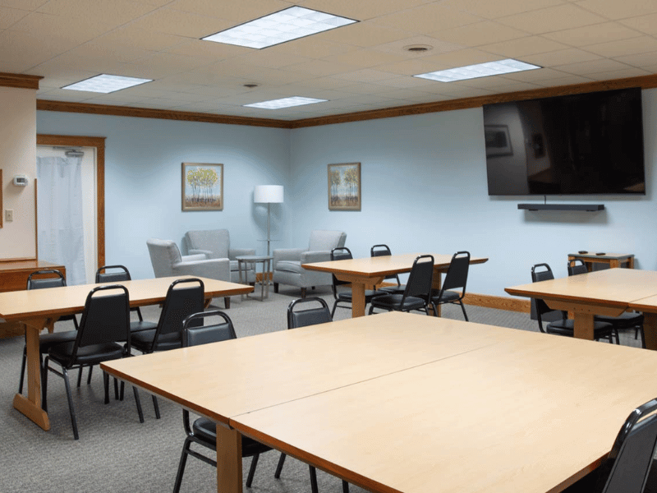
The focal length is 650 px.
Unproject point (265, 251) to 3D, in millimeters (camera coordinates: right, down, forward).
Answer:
(-1043, 89, 10736)

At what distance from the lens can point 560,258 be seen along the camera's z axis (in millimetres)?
7533

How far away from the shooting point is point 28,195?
22.5 feet

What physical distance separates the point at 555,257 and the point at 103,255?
19.4ft

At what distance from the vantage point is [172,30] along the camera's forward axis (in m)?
4.80

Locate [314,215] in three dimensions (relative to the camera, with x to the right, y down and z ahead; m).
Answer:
(-0.24, -0.51, 10.67)

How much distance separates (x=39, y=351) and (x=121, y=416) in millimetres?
665

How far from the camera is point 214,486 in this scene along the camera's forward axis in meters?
3.20

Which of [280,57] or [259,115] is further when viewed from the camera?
[259,115]

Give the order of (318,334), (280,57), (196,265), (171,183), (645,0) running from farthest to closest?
(171,183) > (196,265) > (280,57) > (645,0) > (318,334)

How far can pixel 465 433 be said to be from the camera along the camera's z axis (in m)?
1.81

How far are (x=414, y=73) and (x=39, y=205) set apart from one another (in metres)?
5.15

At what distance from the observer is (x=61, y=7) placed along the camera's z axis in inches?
167

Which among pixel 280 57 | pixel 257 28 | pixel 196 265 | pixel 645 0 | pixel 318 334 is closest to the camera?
pixel 318 334

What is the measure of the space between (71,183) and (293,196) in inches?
146

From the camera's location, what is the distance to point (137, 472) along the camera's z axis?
3.37m

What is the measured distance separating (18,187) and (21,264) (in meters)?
0.83

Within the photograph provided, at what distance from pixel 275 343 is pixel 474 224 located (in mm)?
5847

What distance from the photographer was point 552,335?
3150 mm

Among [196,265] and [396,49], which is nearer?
[396,49]

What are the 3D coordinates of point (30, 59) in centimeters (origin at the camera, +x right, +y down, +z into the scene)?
(-268, -168, 585)

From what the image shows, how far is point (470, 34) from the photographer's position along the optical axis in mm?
4910

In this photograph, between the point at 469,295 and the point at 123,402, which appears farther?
the point at 469,295
